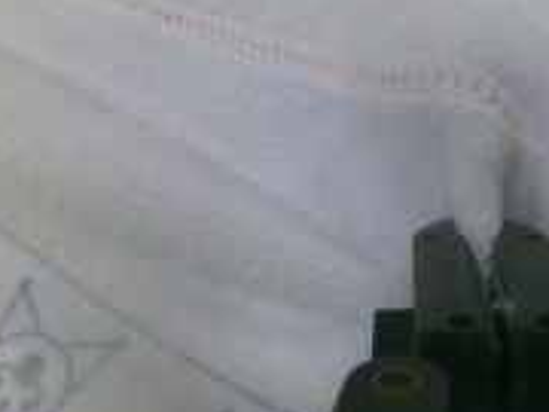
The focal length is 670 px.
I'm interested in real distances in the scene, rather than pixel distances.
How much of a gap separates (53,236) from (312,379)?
3.37 inches

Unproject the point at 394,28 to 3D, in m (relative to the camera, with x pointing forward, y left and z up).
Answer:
(0.163, -0.030, 0.044)

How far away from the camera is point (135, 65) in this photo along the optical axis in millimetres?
188

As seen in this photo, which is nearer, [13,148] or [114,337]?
[114,337]

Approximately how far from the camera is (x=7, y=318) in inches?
6.59

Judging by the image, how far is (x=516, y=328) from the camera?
77mm

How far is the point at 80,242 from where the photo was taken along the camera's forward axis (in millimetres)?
169

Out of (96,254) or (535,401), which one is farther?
(96,254)

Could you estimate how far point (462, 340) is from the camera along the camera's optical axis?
7.4cm

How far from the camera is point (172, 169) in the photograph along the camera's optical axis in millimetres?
170

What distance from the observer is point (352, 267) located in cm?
12.8

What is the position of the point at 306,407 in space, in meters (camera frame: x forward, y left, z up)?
(0.115, -0.006, -0.035)

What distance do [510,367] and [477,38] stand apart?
0.095 m

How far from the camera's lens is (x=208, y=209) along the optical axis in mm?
155

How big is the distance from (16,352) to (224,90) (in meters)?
0.077

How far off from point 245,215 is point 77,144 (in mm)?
56

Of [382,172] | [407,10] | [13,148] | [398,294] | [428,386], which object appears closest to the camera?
[428,386]

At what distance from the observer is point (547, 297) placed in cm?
7.9

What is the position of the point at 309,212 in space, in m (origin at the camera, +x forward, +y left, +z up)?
(0.145, -0.008, -0.001)

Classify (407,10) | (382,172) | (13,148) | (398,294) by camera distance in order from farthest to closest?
(13,148), (407,10), (382,172), (398,294)

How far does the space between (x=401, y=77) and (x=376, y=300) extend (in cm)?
5.5

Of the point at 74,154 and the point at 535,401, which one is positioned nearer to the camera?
the point at 535,401

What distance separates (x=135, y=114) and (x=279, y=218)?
0.057 metres
